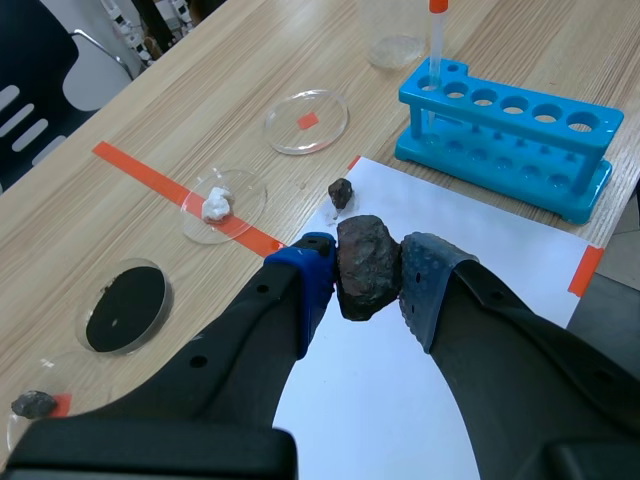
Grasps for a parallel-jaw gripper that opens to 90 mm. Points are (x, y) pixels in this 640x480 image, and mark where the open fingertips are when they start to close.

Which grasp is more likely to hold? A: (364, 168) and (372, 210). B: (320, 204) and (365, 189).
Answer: B

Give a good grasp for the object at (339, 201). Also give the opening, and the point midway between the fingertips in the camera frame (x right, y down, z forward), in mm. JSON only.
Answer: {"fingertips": [[319, 204], [365, 190]], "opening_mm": 42, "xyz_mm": [16, -44, 347]}

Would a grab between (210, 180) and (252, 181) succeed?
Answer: No

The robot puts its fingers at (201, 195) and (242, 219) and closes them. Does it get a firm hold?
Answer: Yes

